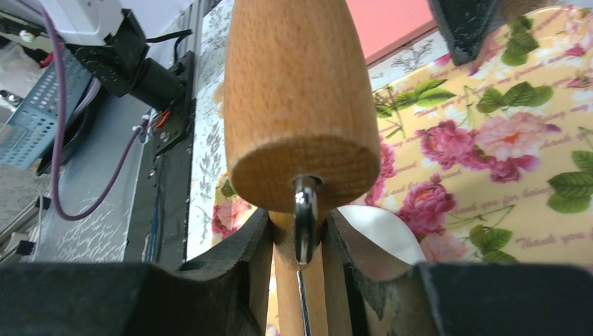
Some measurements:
nearer to lens (the surface at column 511, row 66 / the surface at column 98, row 115):
surface at column 511, row 66
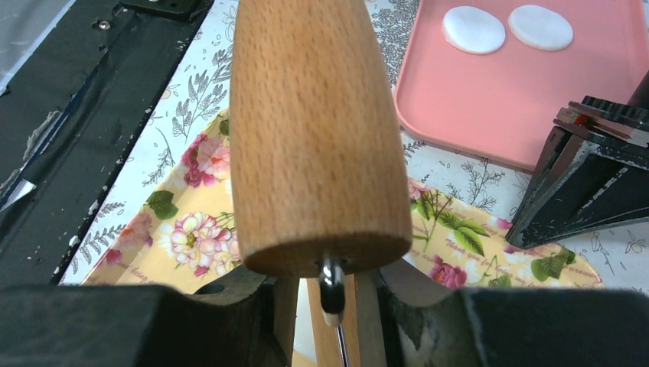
nearer to lens (the surface at column 532, row 34 / the surface at column 9, row 247):
surface at column 9, row 247
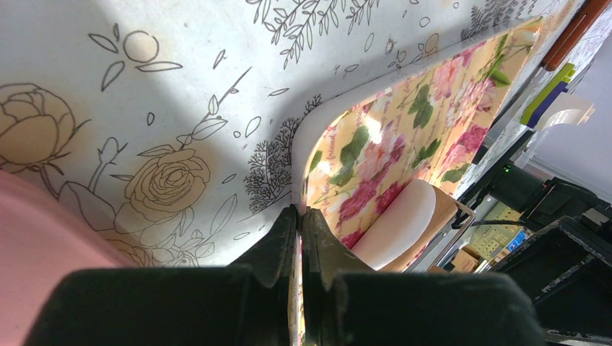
nearer to lens (the surface at column 369, row 53 / the surface at column 462, row 49):
surface at column 369, row 53
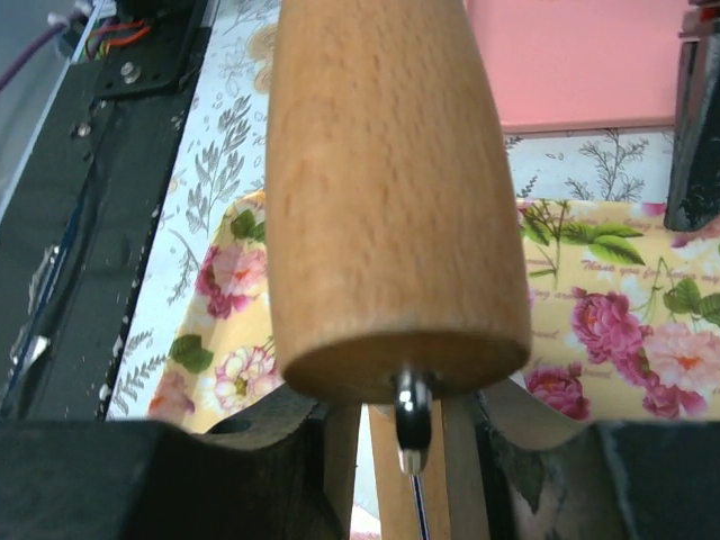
nearer to lens (the surface at column 106, row 255 / the surface at column 334, row 144):
surface at column 334, row 144
